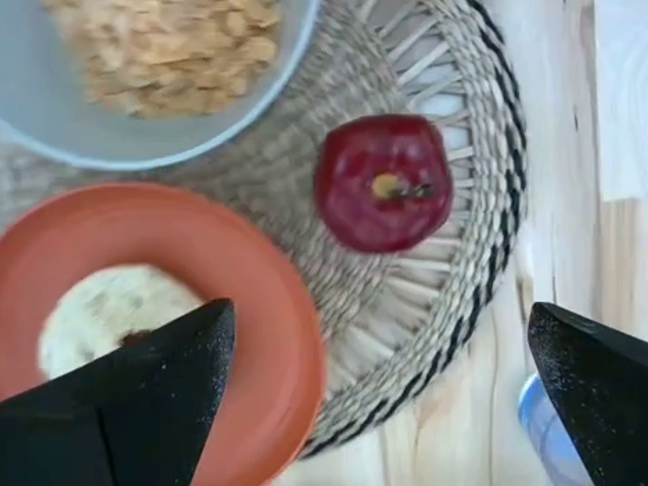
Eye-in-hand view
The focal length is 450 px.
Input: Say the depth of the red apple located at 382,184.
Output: 18.0 cm
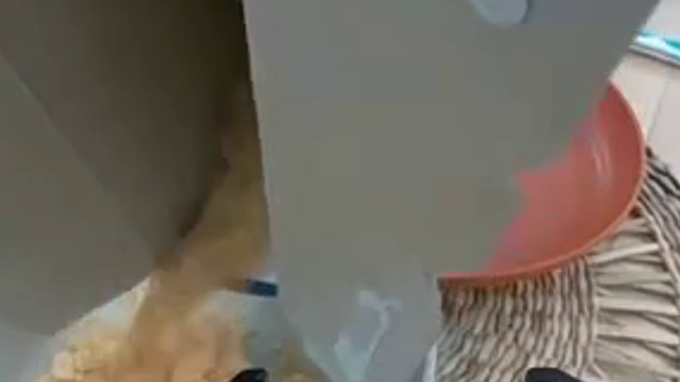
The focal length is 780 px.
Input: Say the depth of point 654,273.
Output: 34.6 cm
